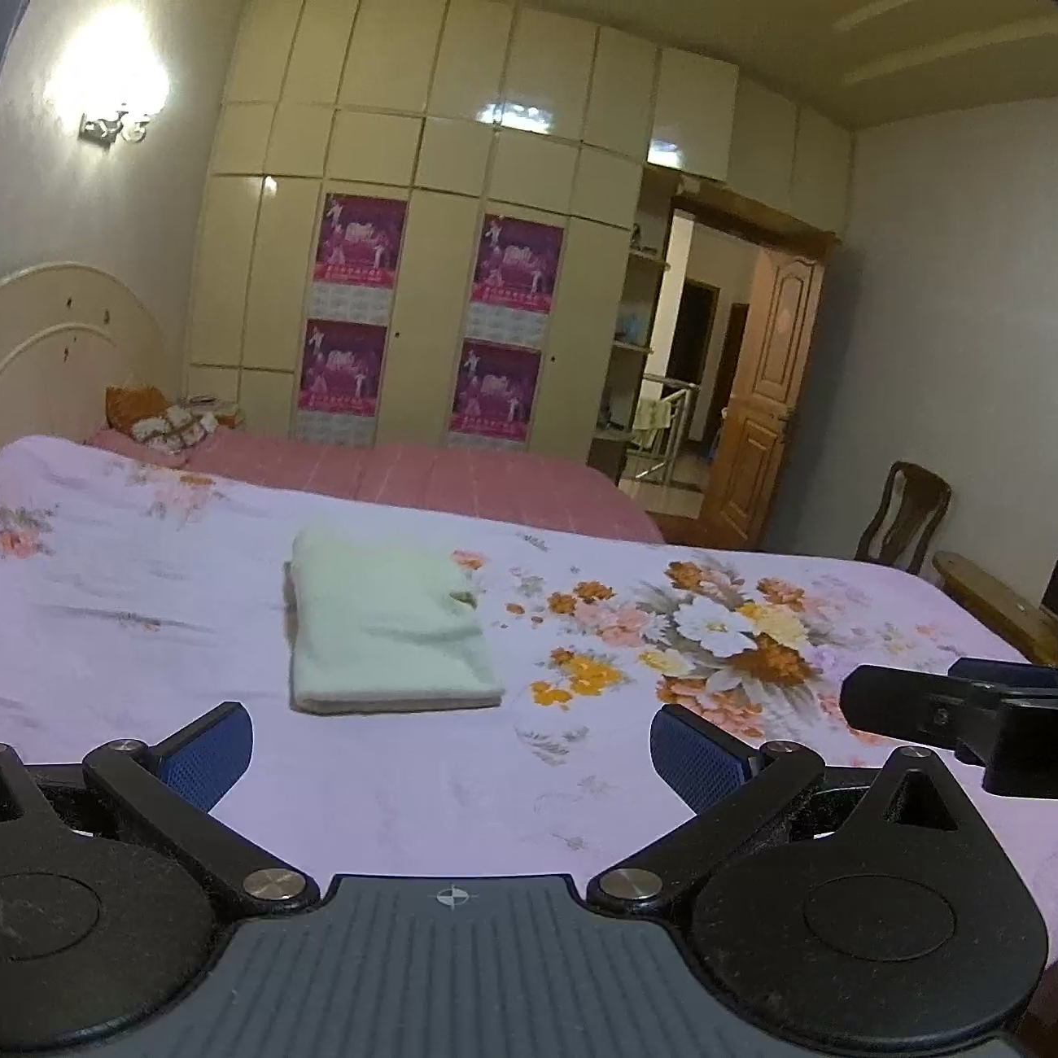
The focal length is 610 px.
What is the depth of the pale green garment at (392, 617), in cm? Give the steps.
Real size ≈ 17.4 cm
Edge pixels: (297, 619), (477, 617)
Apparent size = √((477 − 297)² + (619 − 617)²) = 180 px
Distance from the camera = focal length × real size / apparent size = 610 × 17.4 / 180 = 59.0 cm
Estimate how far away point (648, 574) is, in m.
0.867
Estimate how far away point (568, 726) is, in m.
0.522
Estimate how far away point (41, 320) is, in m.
1.317
